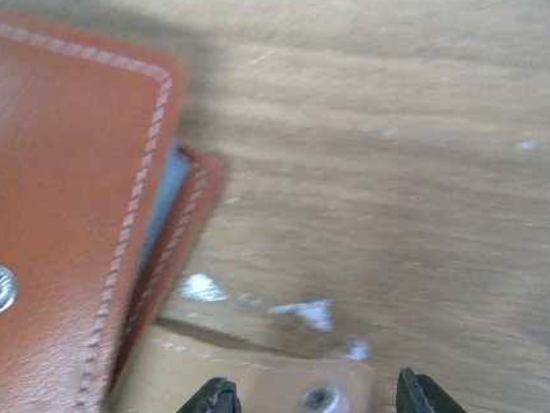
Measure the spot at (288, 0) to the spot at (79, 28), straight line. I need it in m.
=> around 0.047 m
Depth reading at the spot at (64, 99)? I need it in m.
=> around 0.100 m
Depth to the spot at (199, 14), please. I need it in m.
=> around 0.114 m
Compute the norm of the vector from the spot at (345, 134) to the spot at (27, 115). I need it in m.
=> around 0.063 m
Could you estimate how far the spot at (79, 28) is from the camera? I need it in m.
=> around 0.117 m
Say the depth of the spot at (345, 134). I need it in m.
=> around 0.110 m
